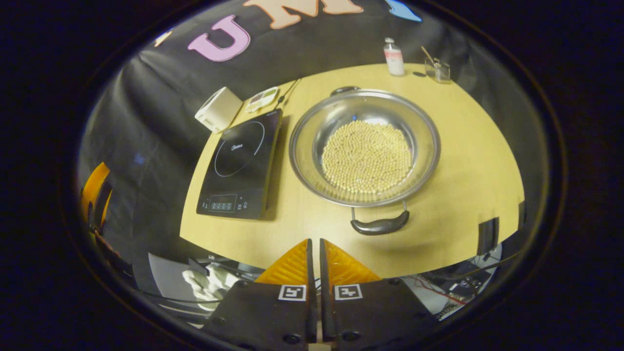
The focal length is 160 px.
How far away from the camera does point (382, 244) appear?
22.2 centimetres

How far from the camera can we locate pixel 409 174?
0.794ft

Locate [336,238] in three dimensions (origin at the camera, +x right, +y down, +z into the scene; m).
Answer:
(0.043, 0.118, 0.258)

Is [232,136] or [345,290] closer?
[345,290]

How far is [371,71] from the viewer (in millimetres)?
447

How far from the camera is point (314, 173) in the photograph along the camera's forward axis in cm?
30.0

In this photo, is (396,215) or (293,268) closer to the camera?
(293,268)

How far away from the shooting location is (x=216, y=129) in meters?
0.594

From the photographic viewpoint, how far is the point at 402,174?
0.252 m

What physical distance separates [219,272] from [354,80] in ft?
3.725

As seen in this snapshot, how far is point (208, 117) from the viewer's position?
1.694ft

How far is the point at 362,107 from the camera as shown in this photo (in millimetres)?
298

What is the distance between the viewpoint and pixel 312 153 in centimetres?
32.3

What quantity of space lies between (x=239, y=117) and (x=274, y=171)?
18.36 inches

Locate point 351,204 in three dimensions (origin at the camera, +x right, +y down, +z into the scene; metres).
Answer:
(0.052, 0.039, 0.202)

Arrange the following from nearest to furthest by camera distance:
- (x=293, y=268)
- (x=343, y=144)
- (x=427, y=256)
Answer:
(x=293, y=268)
(x=427, y=256)
(x=343, y=144)

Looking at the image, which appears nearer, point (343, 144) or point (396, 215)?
point (396, 215)

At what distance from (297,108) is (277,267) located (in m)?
0.511

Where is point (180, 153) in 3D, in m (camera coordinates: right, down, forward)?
(-0.909, -0.202, 0.773)

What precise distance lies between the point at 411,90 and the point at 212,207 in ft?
2.246

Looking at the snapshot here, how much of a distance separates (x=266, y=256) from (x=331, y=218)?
0.173 meters

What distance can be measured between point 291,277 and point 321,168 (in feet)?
0.871

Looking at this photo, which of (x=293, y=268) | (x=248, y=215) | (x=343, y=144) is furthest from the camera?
(x=343, y=144)
